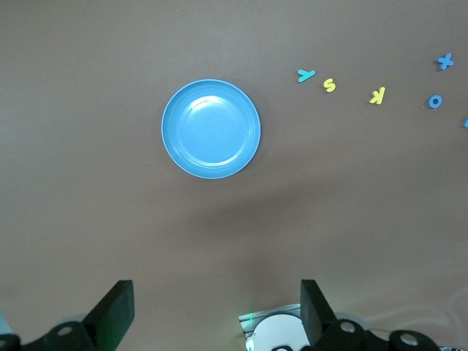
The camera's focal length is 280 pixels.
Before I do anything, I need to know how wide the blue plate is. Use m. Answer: ~0.195 m
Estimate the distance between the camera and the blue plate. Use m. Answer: ~0.579 m
